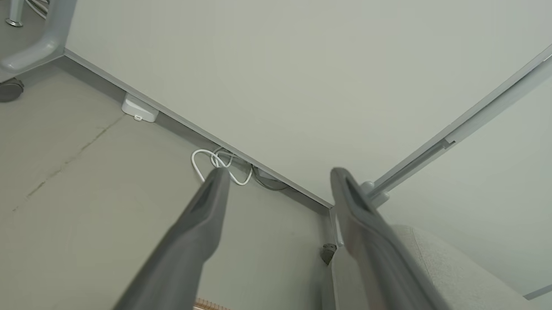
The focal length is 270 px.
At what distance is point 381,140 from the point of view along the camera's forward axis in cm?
78.9

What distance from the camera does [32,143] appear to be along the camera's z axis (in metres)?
0.57

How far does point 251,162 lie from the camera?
86.4cm

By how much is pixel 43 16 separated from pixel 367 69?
98.7 centimetres

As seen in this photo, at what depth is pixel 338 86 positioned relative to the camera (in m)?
0.70

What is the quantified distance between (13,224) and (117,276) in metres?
0.19

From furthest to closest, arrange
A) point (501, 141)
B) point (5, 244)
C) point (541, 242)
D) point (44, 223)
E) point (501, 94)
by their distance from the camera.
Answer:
point (541, 242) > point (501, 141) > point (501, 94) > point (44, 223) > point (5, 244)

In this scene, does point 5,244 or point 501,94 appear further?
point 501,94

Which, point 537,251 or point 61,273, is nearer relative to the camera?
point 61,273

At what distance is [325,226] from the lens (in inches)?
39.05

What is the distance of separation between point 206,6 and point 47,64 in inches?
18.57

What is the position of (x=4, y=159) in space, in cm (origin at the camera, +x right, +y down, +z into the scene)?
(-51.6, 0.9, 52.0)

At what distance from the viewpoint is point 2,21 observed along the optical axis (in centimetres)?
73.1

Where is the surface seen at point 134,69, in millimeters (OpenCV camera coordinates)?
(-366, -224, 719)

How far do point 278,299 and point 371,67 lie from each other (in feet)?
2.05

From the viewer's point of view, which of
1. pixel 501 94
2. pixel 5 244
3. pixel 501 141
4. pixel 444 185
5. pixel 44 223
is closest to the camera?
pixel 5 244

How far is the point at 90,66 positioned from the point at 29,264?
1.650ft

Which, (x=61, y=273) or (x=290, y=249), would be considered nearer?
(x=61, y=273)

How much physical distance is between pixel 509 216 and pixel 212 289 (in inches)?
40.34

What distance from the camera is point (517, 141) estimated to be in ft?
2.43

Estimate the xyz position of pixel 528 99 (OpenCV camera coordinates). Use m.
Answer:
(0.674, -0.150, 0.670)

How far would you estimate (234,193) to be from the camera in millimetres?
830

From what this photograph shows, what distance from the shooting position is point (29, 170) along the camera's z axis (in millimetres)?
535
